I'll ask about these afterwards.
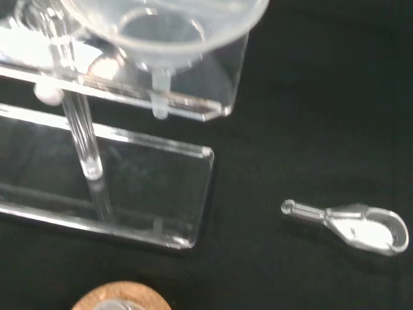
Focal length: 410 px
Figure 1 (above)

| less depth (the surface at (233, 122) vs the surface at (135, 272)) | The surface at (135, 272). |
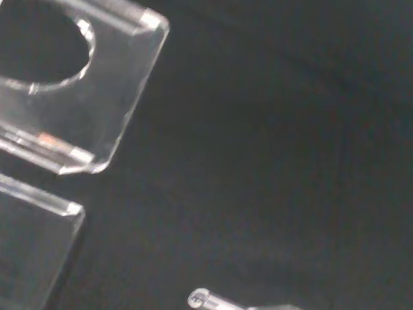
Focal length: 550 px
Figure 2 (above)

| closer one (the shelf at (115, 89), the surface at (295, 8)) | The shelf at (115, 89). |
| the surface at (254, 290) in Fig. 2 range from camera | 37.0 cm. |
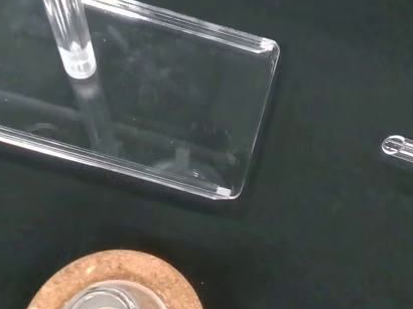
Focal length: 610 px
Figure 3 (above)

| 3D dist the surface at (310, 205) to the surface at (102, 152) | 11.0 cm. |
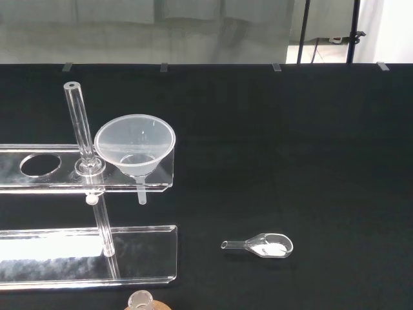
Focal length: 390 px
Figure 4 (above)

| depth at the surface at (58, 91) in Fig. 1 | 22.4 cm. |
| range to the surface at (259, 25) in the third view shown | 35.0 cm. |
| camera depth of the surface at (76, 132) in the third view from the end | 38.1 cm. |
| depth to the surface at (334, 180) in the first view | 38.5 cm. |
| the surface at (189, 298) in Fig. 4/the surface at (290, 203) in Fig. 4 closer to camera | The surface at (189, 298) in Fig. 4. |
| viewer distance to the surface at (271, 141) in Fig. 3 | 32.6 cm. |
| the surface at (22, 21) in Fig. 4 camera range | 141.3 cm. |
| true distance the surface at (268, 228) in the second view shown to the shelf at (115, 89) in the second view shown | 15.5 cm. |
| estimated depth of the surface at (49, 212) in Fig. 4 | 64.4 cm. |
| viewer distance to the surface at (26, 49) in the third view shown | 33.4 cm. |
